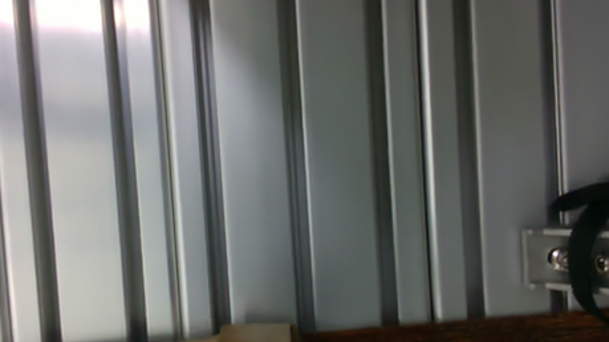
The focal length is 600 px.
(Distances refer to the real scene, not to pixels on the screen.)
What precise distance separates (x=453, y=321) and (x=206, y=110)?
0.497 ft

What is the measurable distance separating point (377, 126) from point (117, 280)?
14.0cm

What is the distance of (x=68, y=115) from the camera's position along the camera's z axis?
269 mm

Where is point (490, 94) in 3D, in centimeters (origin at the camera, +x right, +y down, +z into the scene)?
(8.6, -3.5, 28.6)

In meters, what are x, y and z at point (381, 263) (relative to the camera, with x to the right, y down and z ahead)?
(0.036, 0.043, 0.283)

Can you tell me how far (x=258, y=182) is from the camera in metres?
0.277

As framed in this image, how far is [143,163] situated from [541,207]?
0.186 metres

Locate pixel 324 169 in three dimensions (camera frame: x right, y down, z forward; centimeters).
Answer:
(0.9, -0.1, 28.0)

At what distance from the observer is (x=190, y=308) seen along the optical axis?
27.5 cm

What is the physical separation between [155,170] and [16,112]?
6.8cm

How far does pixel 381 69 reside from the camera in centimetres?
28.1

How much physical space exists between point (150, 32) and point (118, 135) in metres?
0.049

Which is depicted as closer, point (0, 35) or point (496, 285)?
point (0, 35)

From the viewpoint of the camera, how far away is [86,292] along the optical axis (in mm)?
271

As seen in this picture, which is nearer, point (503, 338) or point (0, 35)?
point (0, 35)

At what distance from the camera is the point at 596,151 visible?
0.291m

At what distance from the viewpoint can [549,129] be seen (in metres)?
0.289

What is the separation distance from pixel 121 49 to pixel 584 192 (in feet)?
0.720

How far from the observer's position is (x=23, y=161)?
10.52 inches

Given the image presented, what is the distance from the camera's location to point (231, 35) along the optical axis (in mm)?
275

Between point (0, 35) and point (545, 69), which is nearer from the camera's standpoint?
point (0, 35)
